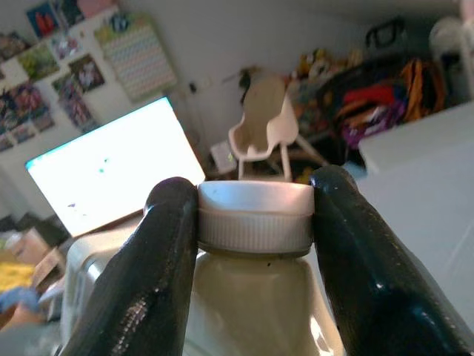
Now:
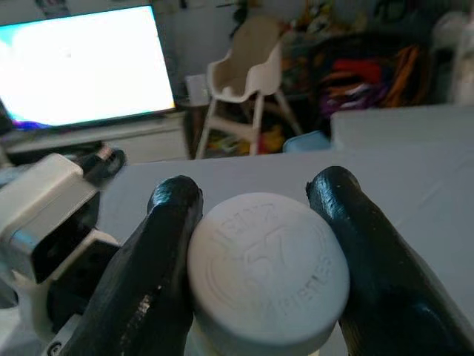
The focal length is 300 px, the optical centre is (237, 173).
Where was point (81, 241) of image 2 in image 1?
hidden
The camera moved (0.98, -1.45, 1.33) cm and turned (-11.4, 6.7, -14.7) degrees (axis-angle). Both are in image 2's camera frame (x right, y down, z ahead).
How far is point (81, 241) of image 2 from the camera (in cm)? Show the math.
In image 1: hidden, so can't triangulate
Depth by eye ≈ 17.7 cm
